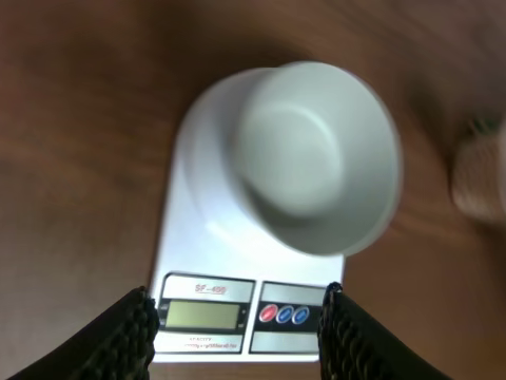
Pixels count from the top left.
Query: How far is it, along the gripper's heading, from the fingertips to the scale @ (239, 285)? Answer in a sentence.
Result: Ignoring sideways offset, the scale @ (239, 285) is ahead of the fingertips along the gripper's axis by 12.1 centimetres.
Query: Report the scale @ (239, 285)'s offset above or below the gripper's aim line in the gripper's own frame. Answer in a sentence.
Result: The gripper's vertical error to the scale @ (239, 285), expressed in its own frame, is 9.8 centimetres down.
